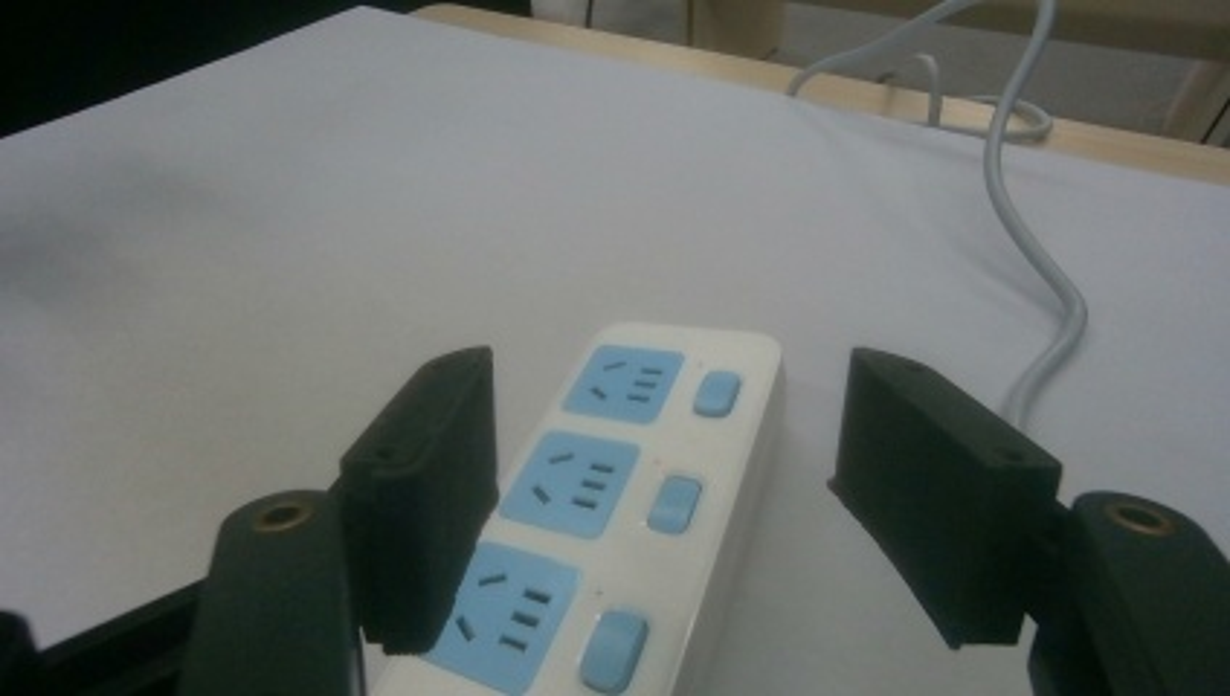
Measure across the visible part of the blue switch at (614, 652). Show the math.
Real size ~ 1.1 cm
Edge pixels: (590, 644), (637, 660)
Apparent size = sqrt((637 - 590)**2 + (660 - 644)**2) = 50 px
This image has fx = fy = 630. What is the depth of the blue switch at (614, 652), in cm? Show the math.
Depth = focal length * real size / apparent size = 630 * 1.1 / 50 = 13.9 cm
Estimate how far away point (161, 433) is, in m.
0.253
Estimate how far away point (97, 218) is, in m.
0.369
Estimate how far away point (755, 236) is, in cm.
32.1
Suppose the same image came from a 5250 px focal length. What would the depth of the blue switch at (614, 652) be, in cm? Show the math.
Depth = focal length * real size / apparent size = 5250 * 1.1 / 50 = 115.5 cm
